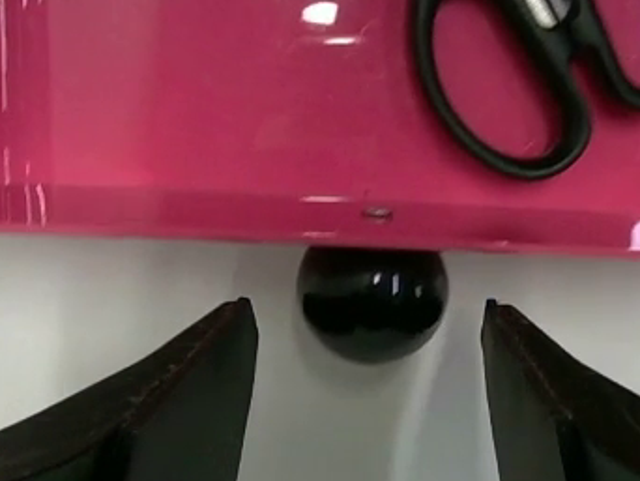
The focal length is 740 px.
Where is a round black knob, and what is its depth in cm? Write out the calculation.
Position in the image: (371, 302)
Endpoints: (299, 304), (443, 309)
Apparent size = sqrt((443 - 299)**2 + (309 - 304)**2) = 144 px
Actual size ~ 2.9 cm
Depth = focal length * actual size / apparent size = 740 * 2.9 / 144 = 14.9 cm
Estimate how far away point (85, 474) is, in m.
0.07
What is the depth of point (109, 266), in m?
0.17
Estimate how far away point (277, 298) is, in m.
0.17
